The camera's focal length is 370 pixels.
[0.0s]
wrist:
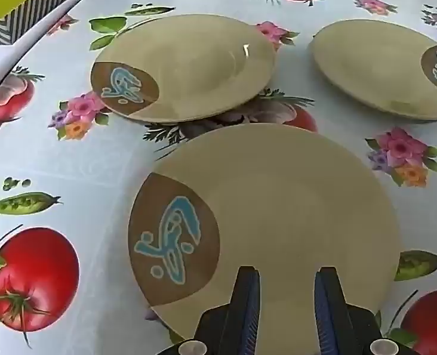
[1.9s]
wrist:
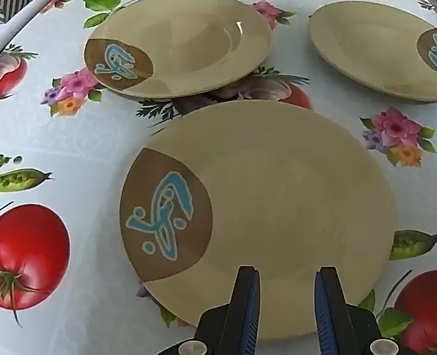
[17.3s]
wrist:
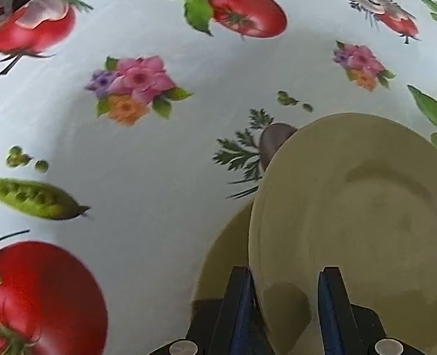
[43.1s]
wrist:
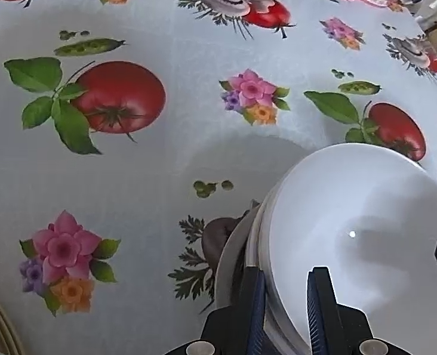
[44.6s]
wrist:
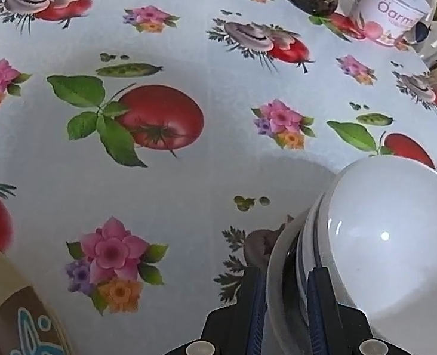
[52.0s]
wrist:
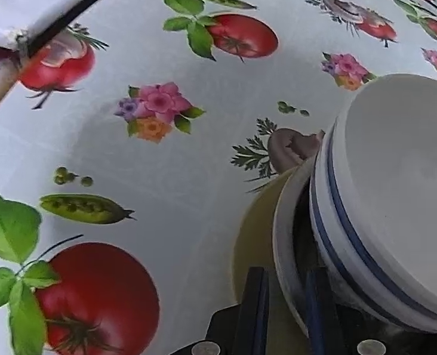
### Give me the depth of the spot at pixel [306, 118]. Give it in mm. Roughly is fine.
The depth at the spot at pixel [306, 118] is 272 mm.

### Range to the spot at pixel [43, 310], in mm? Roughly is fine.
The z-distance from the camera to the spot at pixel [43, 310] is 168 mm.

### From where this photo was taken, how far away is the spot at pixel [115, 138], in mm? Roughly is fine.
The spot at pixel [115, 138] lies at roughly 232 mm from the camera.

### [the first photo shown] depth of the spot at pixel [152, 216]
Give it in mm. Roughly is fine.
Judging by eye, the spot at pixel [152, 216] is 204 mm from the camera.

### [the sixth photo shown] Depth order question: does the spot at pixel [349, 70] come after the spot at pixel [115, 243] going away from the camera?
yes

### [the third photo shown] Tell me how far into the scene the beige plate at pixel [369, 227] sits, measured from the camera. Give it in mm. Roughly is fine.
The camera sees the beige plate at pixel [369, 227] at a depth of 154 mm.

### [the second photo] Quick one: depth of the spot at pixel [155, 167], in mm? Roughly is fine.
The distance between the lens and the spot at pixel [155, 167] is 211 mm.

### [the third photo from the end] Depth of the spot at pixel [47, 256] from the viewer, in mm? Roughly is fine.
The estimated depth of the spot at pixel [47, 256] from the camera is 187 mm.

